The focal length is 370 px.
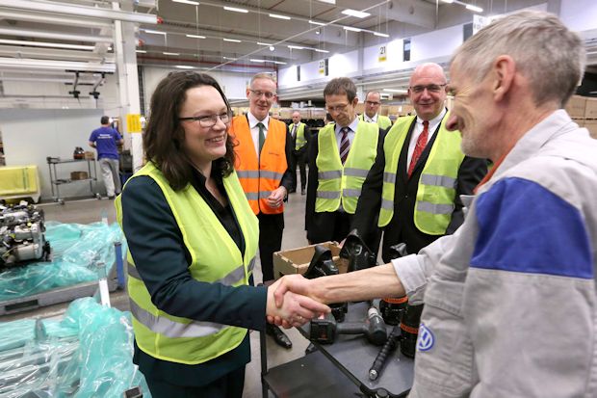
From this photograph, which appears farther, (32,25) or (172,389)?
(32,25)

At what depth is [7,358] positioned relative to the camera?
1.91 metres

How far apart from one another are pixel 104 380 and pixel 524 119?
79.6 inches

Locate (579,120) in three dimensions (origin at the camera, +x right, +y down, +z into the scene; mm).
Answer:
(4320, -1201, 5621)

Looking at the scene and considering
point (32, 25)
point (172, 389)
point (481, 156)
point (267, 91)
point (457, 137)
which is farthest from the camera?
point (32, 25)

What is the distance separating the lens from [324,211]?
2.98 meters

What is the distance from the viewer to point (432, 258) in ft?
3.48

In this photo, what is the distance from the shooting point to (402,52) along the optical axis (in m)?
12.1

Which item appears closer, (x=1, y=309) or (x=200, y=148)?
(x=200, y=148)

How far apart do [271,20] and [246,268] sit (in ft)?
40.2

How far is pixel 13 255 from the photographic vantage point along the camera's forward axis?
2998mm

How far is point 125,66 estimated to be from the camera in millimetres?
5359

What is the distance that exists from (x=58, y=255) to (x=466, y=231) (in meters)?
4.00

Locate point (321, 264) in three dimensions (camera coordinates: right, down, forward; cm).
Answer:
(10, 28, 155)

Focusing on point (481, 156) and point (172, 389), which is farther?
point (172, 389)

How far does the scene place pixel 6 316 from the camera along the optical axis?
313 centimetres

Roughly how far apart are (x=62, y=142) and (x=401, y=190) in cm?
804

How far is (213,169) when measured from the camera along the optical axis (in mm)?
1365

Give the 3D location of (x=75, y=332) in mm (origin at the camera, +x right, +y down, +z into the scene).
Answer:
(-1334, 801, 2186)

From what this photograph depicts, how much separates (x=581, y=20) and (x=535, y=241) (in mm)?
9837

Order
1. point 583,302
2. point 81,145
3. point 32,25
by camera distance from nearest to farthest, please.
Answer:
1. point 583,302
2. point 81,145
3. point 32,25

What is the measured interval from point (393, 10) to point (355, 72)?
3.40 metres

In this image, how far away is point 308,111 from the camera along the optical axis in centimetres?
1156
